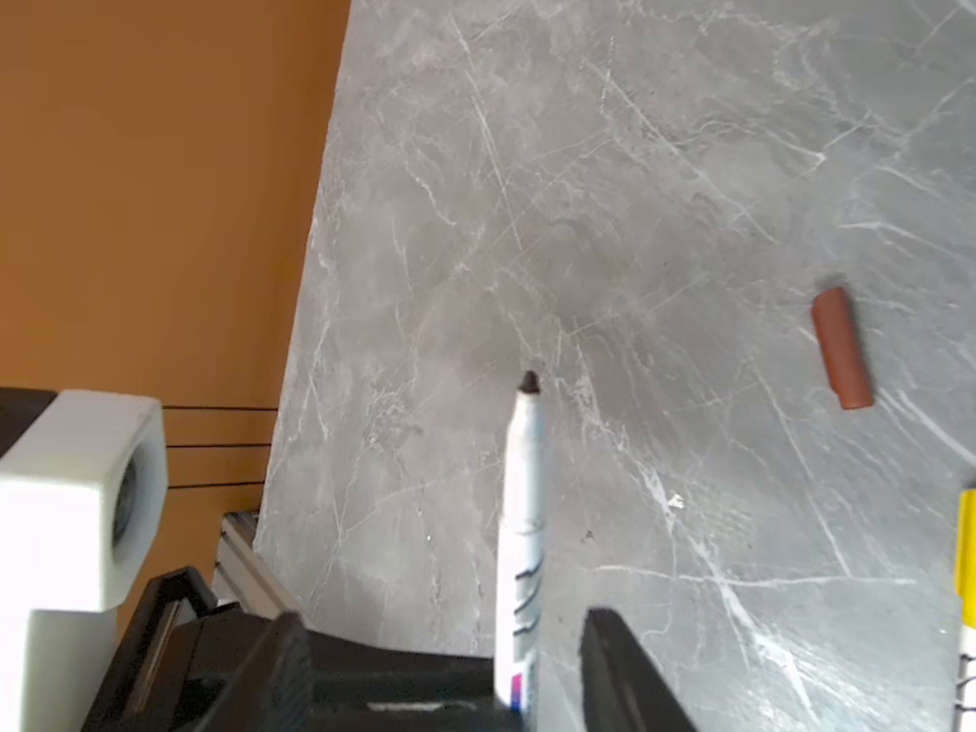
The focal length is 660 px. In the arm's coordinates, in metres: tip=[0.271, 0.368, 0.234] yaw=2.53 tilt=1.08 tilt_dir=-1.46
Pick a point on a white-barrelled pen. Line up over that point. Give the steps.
White-barrelled pen: at (522, 544)
Going straight down, the gripper lands at: (927, 532)
Error right in the image ≈ -0.027 m
Error up in the image ≈ 0.007 m
Image right, in the arm's axes = (cos(yaw), sin(yaw)) = (cos(2.53), sin(2.53)) = (-0.819, 0.574)
Image up, in the arm's axes = (-sin(yaw), cos(yaw)) = (-0.574, -0.819)
Move = error right × image right + error up × image up = -0.027 × (-0.819, 0.574) + 0.007 × (-0.574, -0.819) = (0.018, -0.021) m
Target = tip + move = (0.271, 0.368) + (0.018, -0.021) = (0.289, 0.347) m
Distance to move = √(0.018² + (-0.021)²) = 0.028 m
Lined up before moving (within 0.02 m)? 0.028 ≥ 0.02, so no
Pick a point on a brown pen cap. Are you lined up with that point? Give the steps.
Brown pen cap: at (842, 346)
Going straight down, the gripper lands at: (927, 532)
Error right in the image ≈ -0.014 m
Error up in the image ≈ 0.061 m
Image right, in the arm's axes = (cos(yaw), sin(yaw)) = (cos(2.53), sin(2.53)) = (-0.819, 0.574)
Image up, in the arm's axes = (-sin(yaw), cos(yaw)) = (-0.574, -0.819)
Move = error right × image right + error up × image up = -0.014 × (-0.819, 0.574) + 0.061 × (-0.574, -0.819) = (-0.024, -0.058) m
Target = tip + move = (0.271, 0.368) + (-0.024, -0.058) = (0.247, 0.310) m
Distance to move = √((-0.024)² + (-0.058)²) = 0.063 m
Lined up (within 0.02 m)? 0.063 ≥ 0.02, so no
